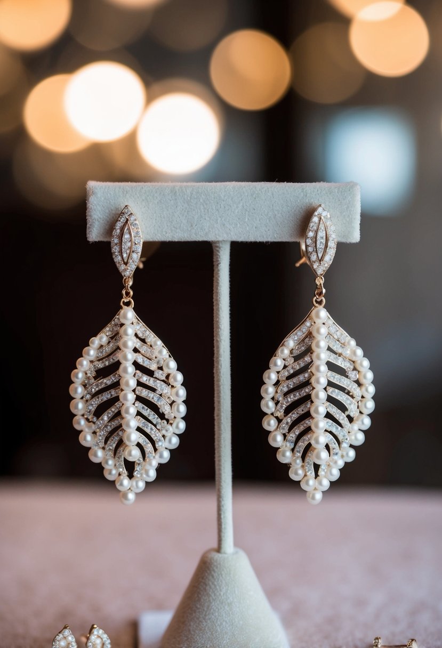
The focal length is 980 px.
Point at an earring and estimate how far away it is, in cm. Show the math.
Pixel: (134, 384)
Endpoints: (126, 205), (129, 503)
Apparent span = sqrt((129 - 126)**2 + (503 - 205)**2) = 298 px
Real span ~ 6.0 cm
Depth = focal length * real span / apparent span = 980 * 6.0 / 298 = 19.7 cm
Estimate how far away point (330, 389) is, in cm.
19.8
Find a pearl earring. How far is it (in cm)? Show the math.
Pixel: (307, 378)
Endpoints: (313, 503), (321, 204)
Apparent span = sqrt((321 - 313)**2 + (503 - 204)**2) = 299 px
Real span ~ 6.0 cm
Depth = focal length * real span / apparent span = 980 * 6.0 / 299 = 19.7 cm
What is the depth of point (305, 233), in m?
0.20
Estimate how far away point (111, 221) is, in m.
0.20
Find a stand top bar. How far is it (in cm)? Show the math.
Pixel: (223, 210)
Endpoints: (87, 210), (359, 210)
Apparent span = 359 - 87 = 272 px
Real span ~ 5.5 cm
Depth = focal length * real span / apparent span = 980 * 5.5 / 272 = 19.8 cm
